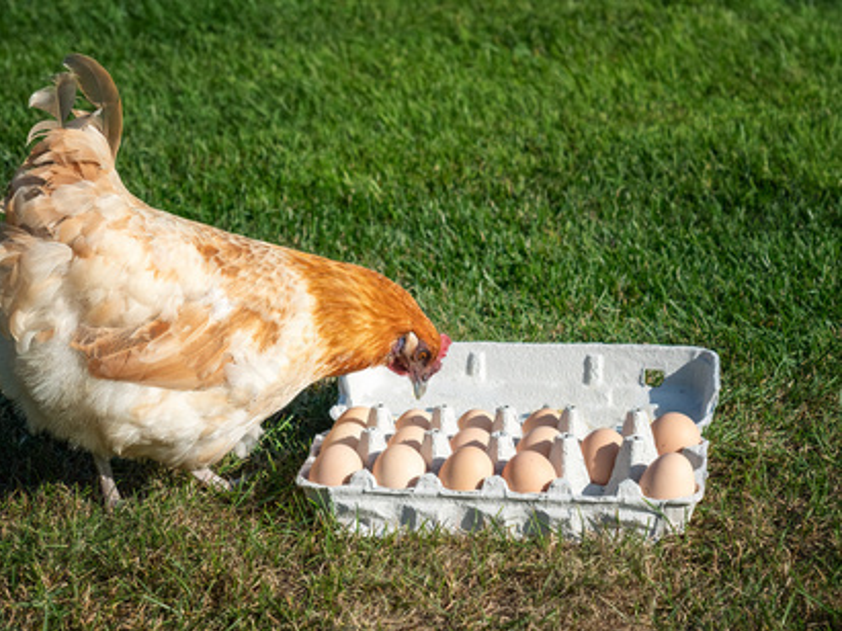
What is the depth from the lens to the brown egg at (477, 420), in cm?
410.2
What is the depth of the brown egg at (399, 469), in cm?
356.6
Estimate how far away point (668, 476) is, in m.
3.354
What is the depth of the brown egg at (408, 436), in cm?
387.3
